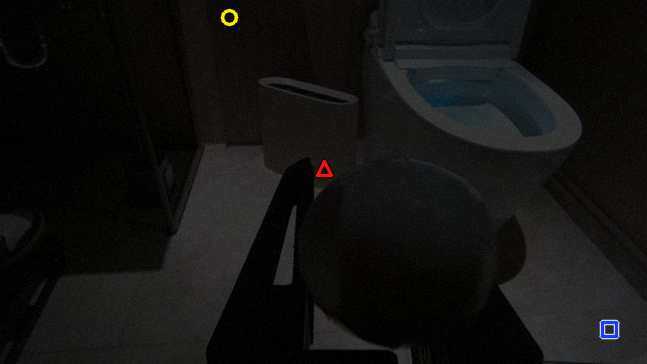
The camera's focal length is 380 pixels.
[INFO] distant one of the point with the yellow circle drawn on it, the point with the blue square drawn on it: the point with the yellow circle drawn on it
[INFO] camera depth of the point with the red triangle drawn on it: 46 in
